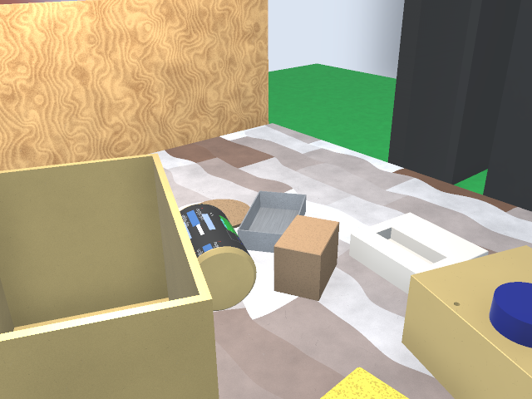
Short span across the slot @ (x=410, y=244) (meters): 0.026
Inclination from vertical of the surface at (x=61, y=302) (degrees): 0
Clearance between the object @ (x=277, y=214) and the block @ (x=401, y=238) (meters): 0.068
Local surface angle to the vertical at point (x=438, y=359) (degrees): 0
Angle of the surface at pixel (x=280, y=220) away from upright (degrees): 90
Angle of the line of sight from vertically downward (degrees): 65
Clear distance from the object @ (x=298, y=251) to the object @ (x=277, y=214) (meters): 0.006
